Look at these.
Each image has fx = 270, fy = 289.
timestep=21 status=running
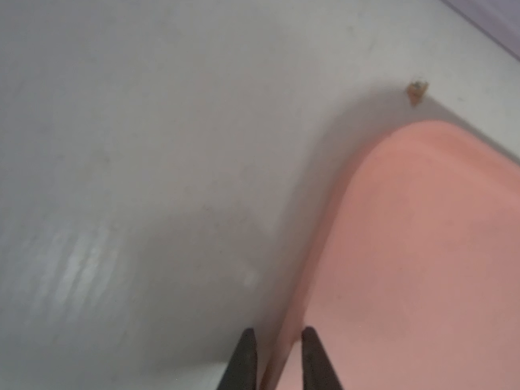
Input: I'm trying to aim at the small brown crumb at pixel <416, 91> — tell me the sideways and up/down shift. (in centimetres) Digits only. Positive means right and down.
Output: 6.2, -6.7
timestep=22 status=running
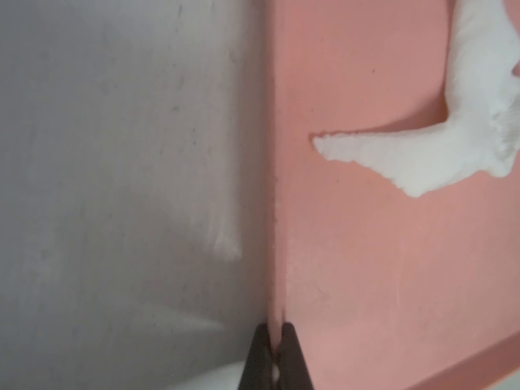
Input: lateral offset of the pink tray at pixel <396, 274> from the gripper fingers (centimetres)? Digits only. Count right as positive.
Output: 6.0
